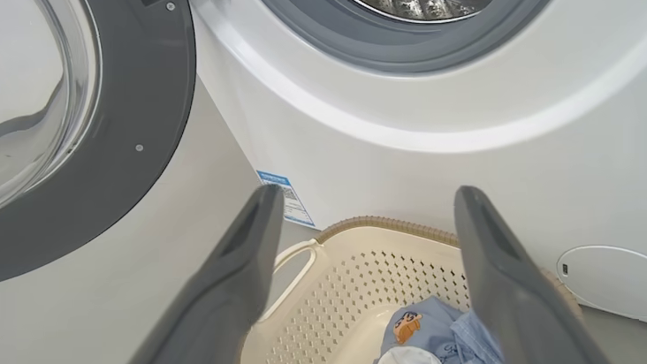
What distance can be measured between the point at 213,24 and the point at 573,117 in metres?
0.383

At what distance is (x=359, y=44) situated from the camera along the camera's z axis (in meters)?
0.413

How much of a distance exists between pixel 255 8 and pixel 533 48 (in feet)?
0.922

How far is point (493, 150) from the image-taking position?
376 millimetres

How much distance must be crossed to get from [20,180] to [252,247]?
44.5 centimetres

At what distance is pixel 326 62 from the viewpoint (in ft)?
1.472

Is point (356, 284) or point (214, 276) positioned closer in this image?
point (214, 276)

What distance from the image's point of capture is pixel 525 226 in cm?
41.9

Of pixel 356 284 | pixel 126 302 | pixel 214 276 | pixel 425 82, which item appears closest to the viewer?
pixel 214 276

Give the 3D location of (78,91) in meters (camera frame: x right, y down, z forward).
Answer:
(-0.232, -0.086, 0.422)

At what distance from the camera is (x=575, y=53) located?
295 millimetres

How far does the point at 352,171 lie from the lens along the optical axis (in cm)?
52.1

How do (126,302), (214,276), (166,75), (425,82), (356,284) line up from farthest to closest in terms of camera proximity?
(126,302), (356,284), (166,75), (425,82), (214,276)

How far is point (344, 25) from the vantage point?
0.430 meters

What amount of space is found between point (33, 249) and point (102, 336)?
312mm

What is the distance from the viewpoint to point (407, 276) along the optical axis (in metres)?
0.523

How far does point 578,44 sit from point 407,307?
1.130 ft

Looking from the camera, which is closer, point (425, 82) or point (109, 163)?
point (425, 82)

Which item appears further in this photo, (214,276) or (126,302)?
(126,302)

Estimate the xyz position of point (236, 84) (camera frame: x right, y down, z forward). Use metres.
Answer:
(-0.107, -0.120, 0.536)

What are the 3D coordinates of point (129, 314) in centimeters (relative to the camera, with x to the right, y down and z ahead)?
(-31.4, 21.5, 73.5)

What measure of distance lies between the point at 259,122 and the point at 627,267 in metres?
0.435

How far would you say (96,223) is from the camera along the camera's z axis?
0.487 meters
